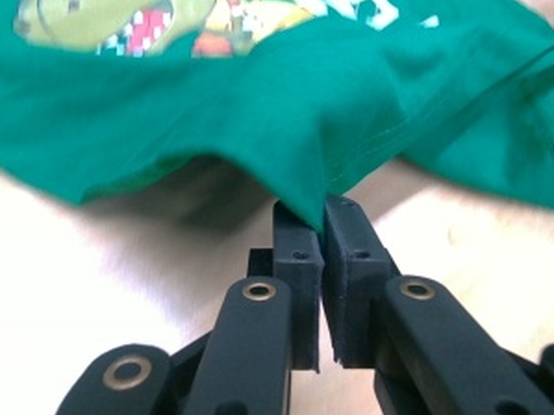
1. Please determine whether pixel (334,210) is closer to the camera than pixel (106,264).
yes
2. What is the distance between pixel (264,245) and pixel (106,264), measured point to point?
Just about 56 mm.
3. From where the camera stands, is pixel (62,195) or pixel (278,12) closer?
I'd say pixel (62,195).
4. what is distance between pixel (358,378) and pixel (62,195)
The distance is about 122 mm.
